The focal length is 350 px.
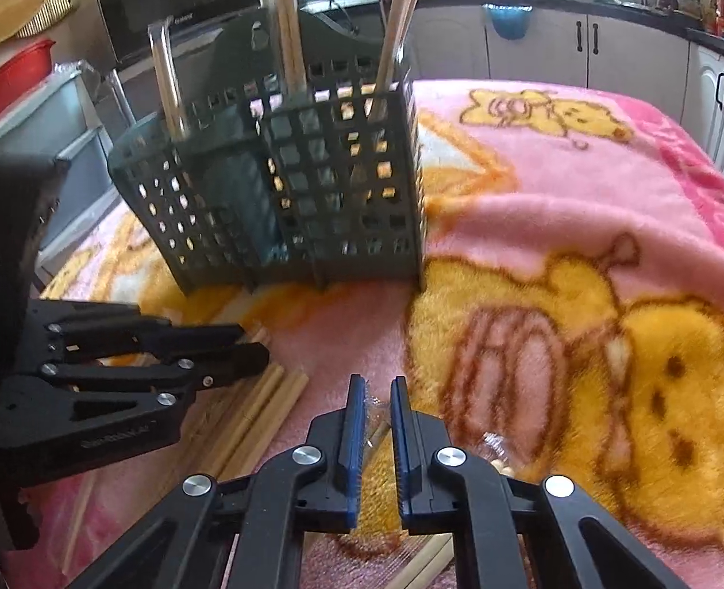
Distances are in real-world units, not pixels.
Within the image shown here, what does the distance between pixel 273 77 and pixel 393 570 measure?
25.8 centimetres

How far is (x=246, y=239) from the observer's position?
7.72 inches

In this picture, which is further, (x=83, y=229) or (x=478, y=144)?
(x=83, y=229)

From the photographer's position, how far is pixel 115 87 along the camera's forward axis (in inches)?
21.42

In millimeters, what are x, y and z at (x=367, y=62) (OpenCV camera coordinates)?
(2, -132, 171)

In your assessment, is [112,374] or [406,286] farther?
[406,286]

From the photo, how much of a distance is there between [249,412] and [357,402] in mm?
83

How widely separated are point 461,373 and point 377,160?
0.331ft

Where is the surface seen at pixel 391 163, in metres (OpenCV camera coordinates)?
(0.013, -0.057, 0.146)

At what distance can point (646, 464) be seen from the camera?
0.097 metres

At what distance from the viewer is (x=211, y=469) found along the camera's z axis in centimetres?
14.1

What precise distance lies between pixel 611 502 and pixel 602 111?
1.498ft

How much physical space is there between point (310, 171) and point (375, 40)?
92mm

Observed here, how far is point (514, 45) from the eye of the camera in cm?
101.1

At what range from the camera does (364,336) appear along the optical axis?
0.582ft

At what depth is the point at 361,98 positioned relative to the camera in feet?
0.410

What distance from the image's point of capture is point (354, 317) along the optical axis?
0.188 m

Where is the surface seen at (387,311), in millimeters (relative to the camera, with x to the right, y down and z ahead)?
(13, 9, 186)

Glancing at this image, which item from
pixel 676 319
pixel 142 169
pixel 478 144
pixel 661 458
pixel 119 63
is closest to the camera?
pixel 661 458

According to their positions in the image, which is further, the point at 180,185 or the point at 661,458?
the point at 180,185

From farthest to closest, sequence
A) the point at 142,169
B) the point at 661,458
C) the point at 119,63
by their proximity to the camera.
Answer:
1. the point at 119,63
2. the point at 142,169
3. the point at 661,458

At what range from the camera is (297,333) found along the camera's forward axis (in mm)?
188

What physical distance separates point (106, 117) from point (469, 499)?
0.999 m
